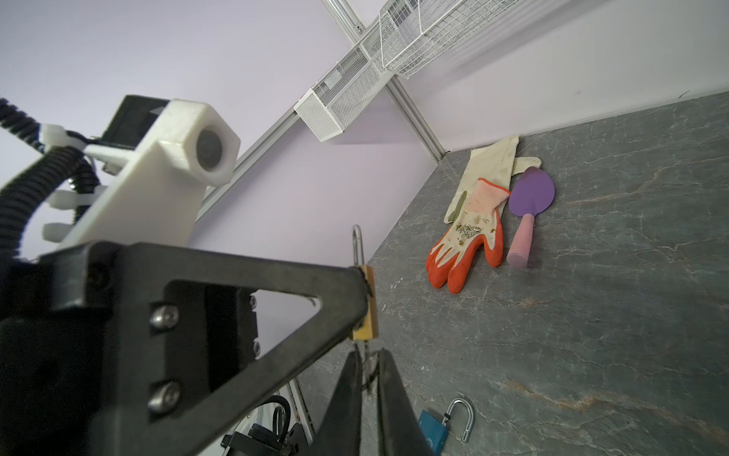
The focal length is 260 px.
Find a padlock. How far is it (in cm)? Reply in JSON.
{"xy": [434, 428], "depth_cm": 30.9}
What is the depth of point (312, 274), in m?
0.09
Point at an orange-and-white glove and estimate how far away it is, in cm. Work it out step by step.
Pixel: (474, 230)
Opposite edges: (448, 282), (509, 191)
Size in pixels = √((509 - 448)² + (282 - 191)²) = 110 px
Physical size ≈ 20.0 cm
Distance = focal length · physical size / size in pixels = 260 · 20.0 / 110 = 47.3 cm
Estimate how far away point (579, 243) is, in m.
0.35
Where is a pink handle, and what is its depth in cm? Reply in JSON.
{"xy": [517, 257], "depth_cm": 35.5}
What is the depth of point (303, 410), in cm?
49.9
